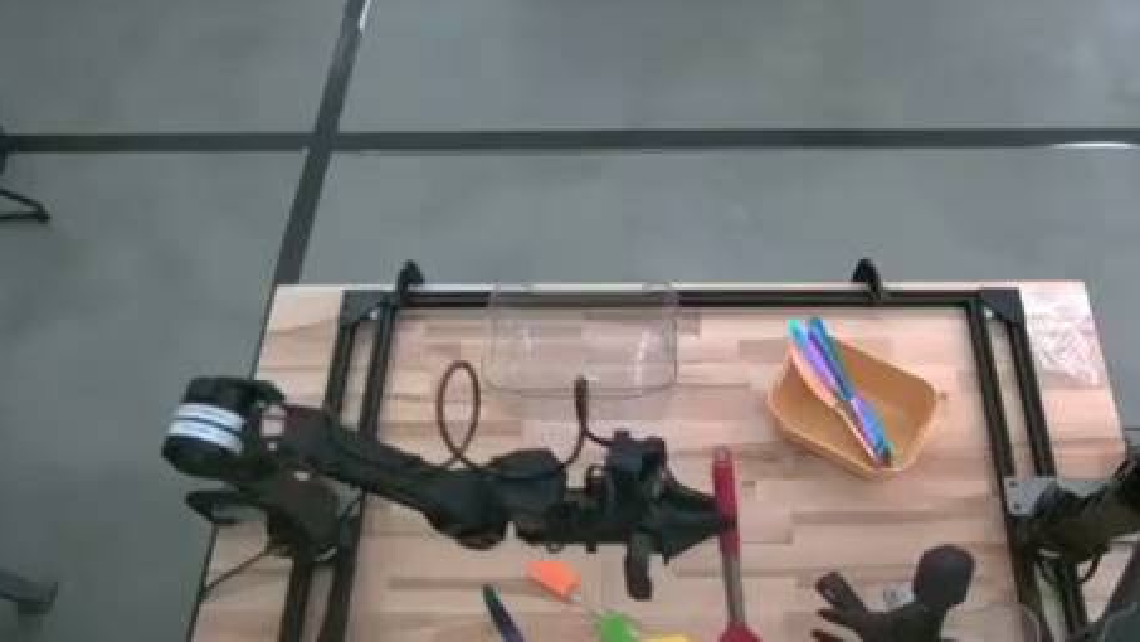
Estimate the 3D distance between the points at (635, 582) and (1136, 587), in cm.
37.9
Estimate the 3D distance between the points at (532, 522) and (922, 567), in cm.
33.9
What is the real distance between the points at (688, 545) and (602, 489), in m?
0.100
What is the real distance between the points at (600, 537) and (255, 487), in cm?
33.9
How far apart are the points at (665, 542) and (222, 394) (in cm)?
40.7
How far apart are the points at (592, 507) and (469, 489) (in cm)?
12.2
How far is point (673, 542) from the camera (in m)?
0.761
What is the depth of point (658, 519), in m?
0.739
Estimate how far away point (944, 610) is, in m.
0.570
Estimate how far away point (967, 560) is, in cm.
58.7
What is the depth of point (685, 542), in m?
0.760
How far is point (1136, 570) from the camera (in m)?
0.549
